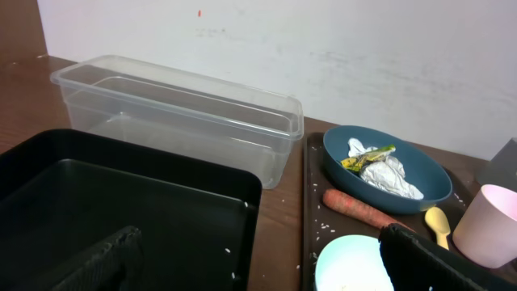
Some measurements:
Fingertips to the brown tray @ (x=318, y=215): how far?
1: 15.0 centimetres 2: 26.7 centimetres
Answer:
2
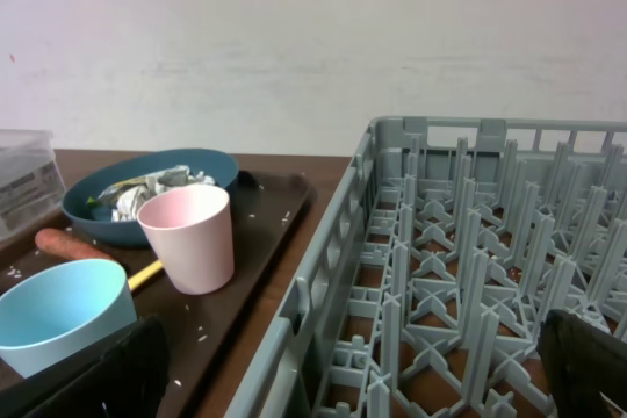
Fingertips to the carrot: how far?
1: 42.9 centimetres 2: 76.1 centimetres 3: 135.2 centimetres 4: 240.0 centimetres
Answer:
1
